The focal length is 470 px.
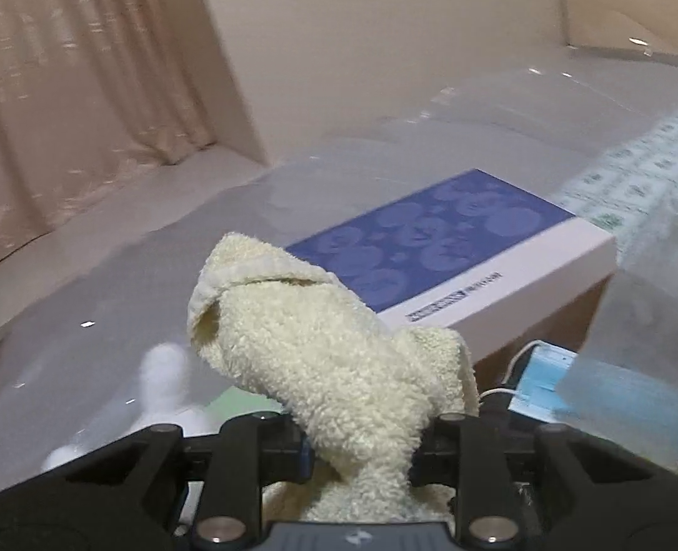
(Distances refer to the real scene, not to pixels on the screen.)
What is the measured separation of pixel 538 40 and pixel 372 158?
971 millimetres

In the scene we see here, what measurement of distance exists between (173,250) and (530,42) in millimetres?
1332

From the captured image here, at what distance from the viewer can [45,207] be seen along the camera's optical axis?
1537mm

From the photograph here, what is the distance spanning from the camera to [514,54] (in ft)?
4.416

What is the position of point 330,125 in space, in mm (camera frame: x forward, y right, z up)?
(1185, -23, 396)

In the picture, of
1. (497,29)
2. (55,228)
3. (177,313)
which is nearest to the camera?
(177,313)

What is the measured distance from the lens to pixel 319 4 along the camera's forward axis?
1.045m

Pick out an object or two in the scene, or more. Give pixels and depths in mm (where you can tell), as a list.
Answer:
- bag (665, 325)
- blue face mask (545, 380): 306 mm
- cream fluffy towel (321, 343)
- white plush rabbit (165, 387): 268 mm

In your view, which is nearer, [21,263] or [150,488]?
[150,488]

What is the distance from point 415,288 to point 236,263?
29.8cm

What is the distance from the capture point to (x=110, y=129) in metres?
1.584

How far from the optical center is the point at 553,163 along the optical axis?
2.285ft

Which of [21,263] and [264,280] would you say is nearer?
[264,280]

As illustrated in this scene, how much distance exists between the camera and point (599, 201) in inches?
22.11

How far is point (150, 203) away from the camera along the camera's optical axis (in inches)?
51.99

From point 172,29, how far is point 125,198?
61.4 centimetres

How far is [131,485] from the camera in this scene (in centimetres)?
7.0

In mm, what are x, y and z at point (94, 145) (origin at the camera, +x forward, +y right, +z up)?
(1571, -943, 500)
